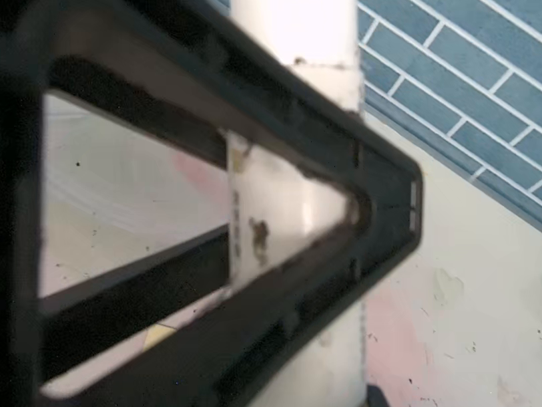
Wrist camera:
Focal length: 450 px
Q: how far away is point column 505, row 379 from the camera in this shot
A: 43.7 centimetres
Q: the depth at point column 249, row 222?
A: 7.5 centimetres
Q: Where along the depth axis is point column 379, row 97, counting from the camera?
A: 58.2 centimetres
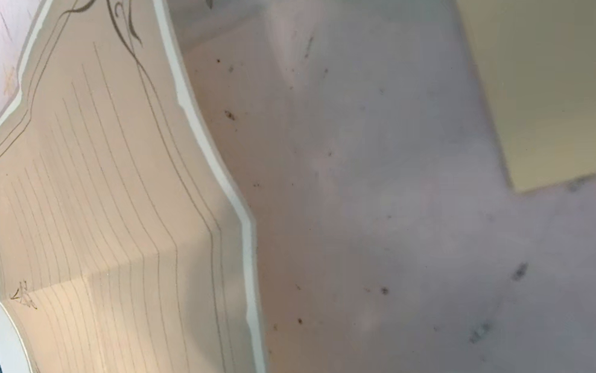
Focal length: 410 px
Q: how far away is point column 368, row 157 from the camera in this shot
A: 9.6 centimetres
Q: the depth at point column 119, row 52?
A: 9.7 centimetres
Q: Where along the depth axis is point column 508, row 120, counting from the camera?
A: 8.2 centimetres
